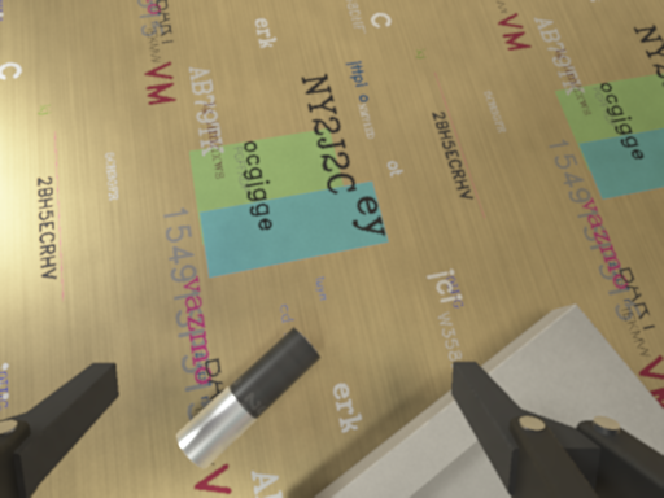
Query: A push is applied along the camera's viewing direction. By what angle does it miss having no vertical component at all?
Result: 73°.
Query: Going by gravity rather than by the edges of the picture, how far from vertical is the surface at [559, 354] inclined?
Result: 90°.
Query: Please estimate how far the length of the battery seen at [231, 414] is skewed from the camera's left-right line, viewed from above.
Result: 43°.
